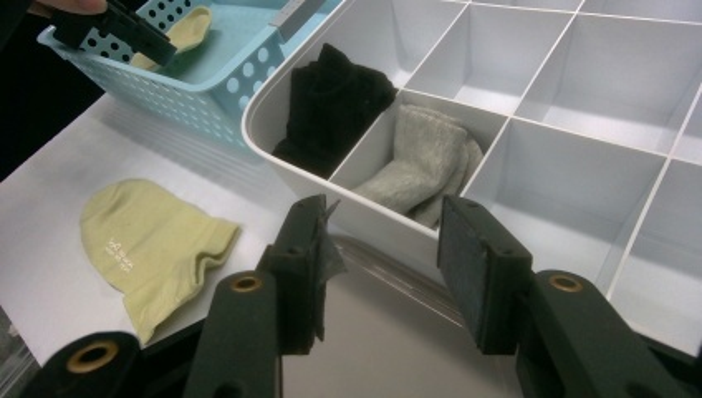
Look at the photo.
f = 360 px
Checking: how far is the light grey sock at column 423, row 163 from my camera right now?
I'd estimate 17.7 centimetres.
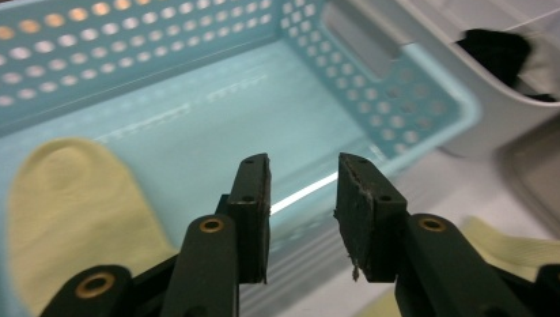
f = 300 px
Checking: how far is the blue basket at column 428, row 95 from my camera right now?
I'd estimate 18.6 centimetres.
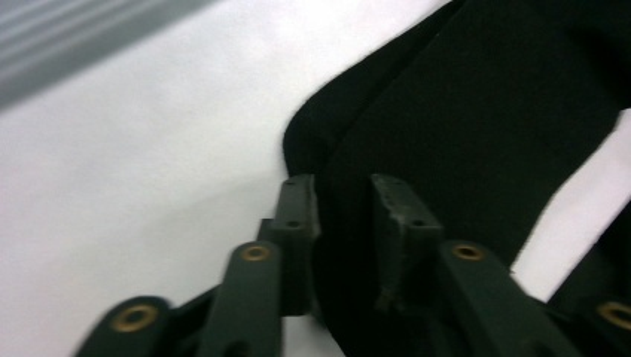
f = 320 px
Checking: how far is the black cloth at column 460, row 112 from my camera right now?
I'd estimate 11.9 centimetres.
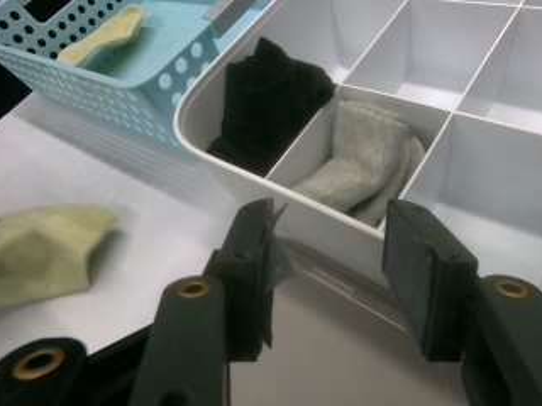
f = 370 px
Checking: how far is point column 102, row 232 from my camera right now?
I'd estimate 25.9 centimetres.
